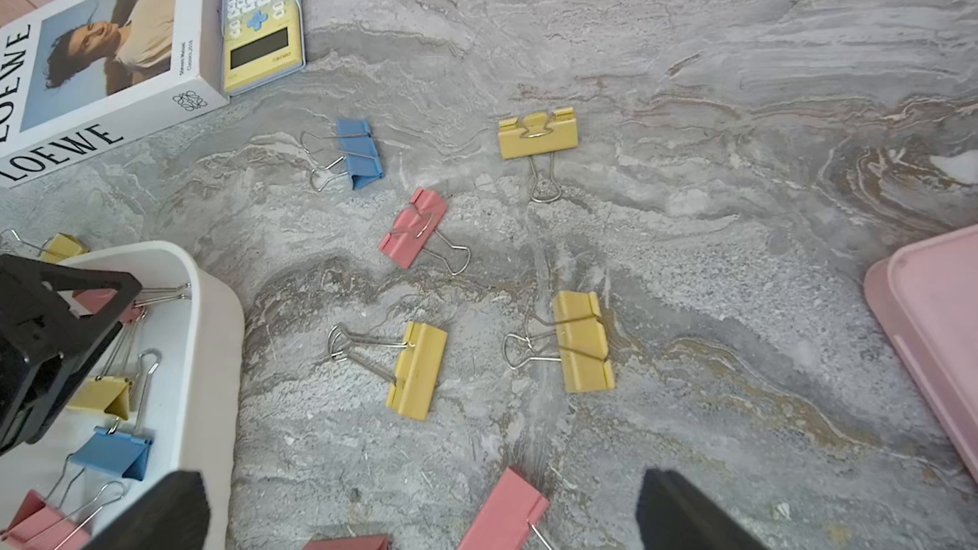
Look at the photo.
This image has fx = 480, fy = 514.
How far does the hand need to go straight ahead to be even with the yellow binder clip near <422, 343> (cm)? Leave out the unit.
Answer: 16.6
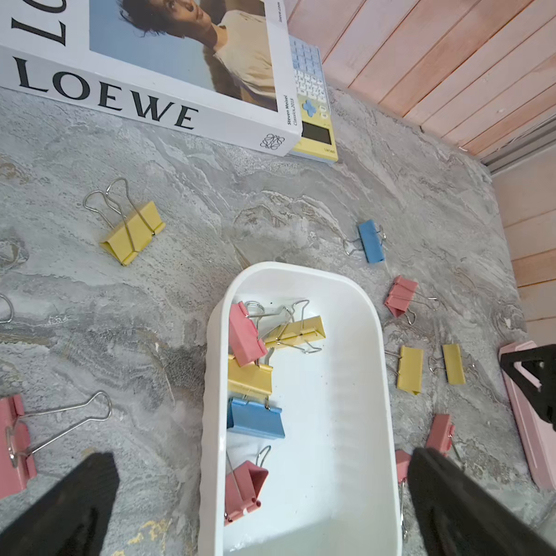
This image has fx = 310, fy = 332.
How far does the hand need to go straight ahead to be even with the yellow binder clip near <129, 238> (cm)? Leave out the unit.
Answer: 17.1
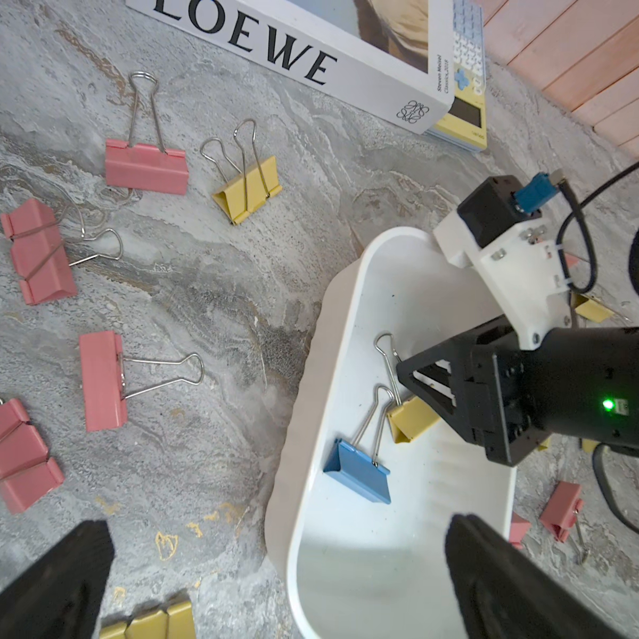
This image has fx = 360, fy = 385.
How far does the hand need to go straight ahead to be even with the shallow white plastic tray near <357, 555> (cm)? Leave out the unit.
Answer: 10.2
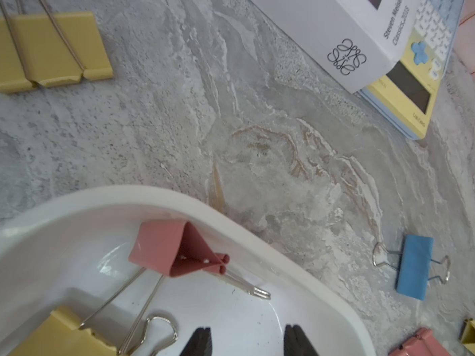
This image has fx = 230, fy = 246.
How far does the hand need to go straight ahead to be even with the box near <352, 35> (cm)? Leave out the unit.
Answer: 10.9
